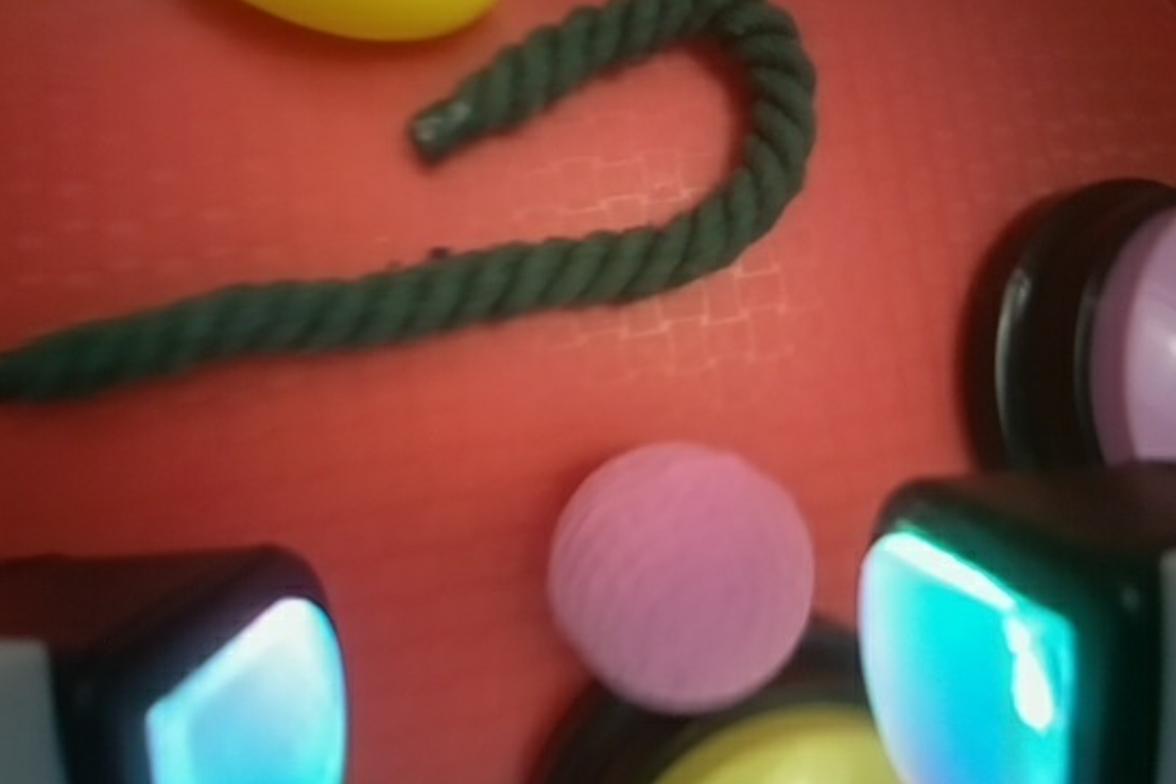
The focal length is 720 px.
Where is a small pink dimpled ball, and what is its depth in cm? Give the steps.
Location: (682, 562)
Edges: (649, 706), (713, 450)
Apparent size = √((713 − 649)² + (706 − 450)²) = 264 px
Real size ≈ 3.9 cm
Distance = focal length × real size / apparent size = 720 × 3.9 / 264 = 10.6 cm
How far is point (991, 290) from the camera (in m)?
0.15
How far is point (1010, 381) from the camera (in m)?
0.14
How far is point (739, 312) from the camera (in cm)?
14.0
